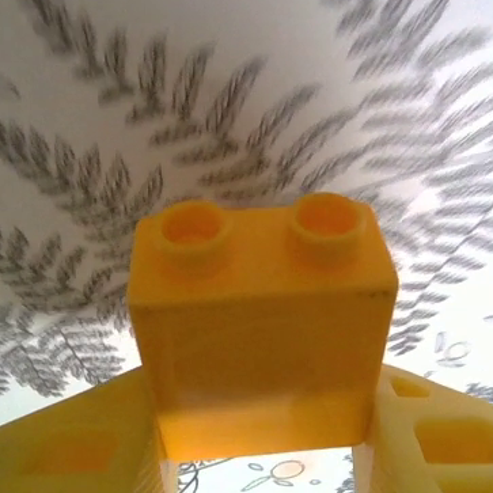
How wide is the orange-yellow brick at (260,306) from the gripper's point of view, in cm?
3.1 centimeters.
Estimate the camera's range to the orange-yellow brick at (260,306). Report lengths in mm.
62 millimeters.
